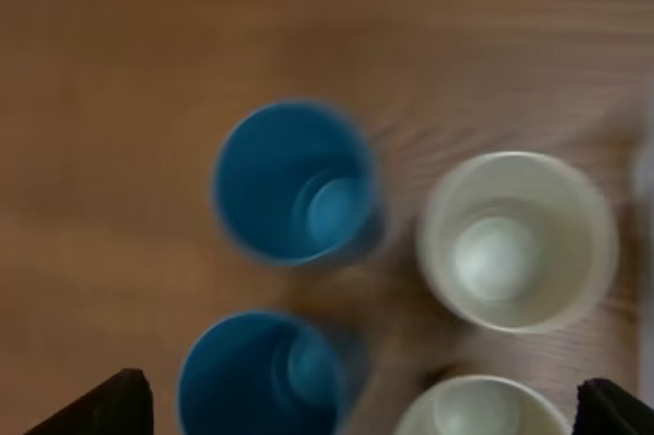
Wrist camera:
How far from the tips of my gripper is the dark blue cup at (295, 169) in millimetres? Roughly is fine. Digits only.
Answer:
334
